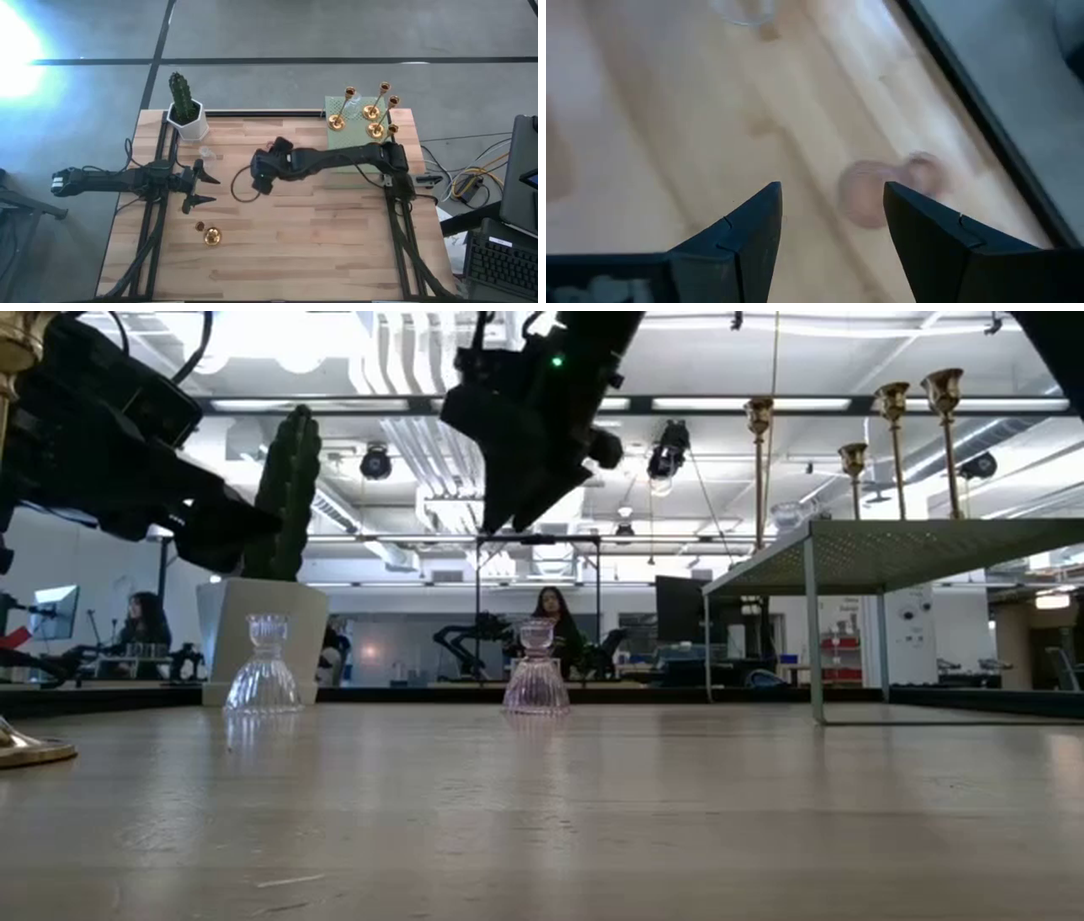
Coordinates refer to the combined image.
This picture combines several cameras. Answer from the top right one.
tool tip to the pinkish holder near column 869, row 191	18.2 centimeters.
